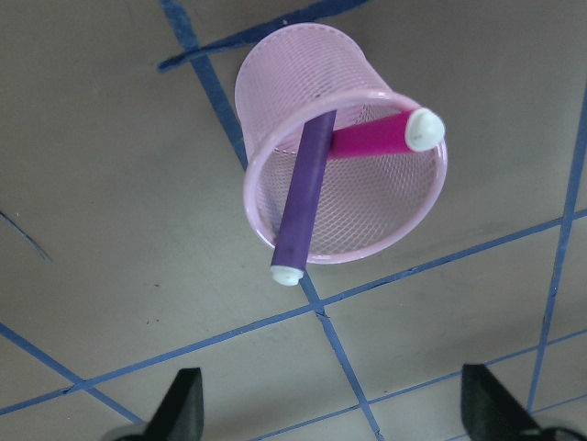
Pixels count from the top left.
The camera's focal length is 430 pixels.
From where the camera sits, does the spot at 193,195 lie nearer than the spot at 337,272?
yes
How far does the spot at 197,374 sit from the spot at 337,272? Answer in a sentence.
That's roughly 24.1 cm.
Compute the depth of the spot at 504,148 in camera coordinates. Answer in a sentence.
That's 31.3 cm.
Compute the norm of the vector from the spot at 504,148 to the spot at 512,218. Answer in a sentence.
They're about 8.1 cm apart.
